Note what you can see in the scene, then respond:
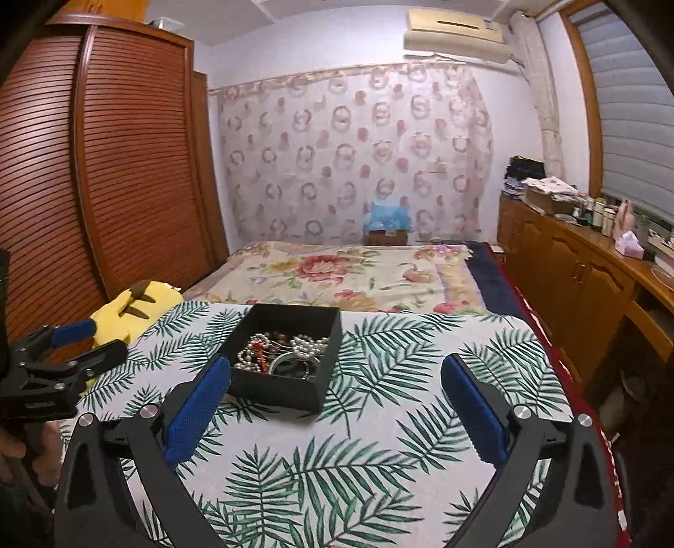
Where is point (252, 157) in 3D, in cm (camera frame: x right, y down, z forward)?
(-72.8, -111.0, 199.6)

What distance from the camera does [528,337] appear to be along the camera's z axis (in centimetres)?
30.5

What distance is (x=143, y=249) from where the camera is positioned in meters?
0.888

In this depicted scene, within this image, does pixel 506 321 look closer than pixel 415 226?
Yes

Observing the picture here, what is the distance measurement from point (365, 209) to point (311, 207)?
452mm

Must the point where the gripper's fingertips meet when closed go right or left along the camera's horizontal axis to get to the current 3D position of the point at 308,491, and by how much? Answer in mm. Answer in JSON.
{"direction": "left", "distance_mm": 25}

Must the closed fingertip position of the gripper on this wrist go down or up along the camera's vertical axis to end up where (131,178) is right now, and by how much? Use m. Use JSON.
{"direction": "up", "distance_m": 0.477}

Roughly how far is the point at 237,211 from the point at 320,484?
242.1 centimetres

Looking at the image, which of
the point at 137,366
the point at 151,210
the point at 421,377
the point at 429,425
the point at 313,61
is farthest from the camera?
the point at 313,61

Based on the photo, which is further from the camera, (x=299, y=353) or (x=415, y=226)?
(x=415, y=226)

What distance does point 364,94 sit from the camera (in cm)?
164.1

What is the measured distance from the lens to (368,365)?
317mm

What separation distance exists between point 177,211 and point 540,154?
262.6cm

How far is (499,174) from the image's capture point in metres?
1.713

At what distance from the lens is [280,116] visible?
1805mm

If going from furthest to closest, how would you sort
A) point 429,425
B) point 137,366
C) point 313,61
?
point 313,61, point 137,366, point 429,425

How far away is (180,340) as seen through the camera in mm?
385

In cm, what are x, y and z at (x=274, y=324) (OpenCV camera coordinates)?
(-8.8, 5.7, 36.6)

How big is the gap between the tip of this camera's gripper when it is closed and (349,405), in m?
0.168

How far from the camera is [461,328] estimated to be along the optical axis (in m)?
0.351

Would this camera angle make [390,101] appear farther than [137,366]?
Yes

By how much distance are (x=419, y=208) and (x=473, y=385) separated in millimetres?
2118

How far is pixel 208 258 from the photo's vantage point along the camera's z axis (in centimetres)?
137.0

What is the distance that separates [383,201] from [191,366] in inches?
78.28

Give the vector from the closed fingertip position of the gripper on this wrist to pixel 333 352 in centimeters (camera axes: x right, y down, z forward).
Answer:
(-0.3, 4.6, 17.9)

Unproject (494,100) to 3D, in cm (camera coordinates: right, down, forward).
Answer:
(129.6, -150.1, 141.6)

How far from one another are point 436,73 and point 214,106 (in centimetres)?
195.1
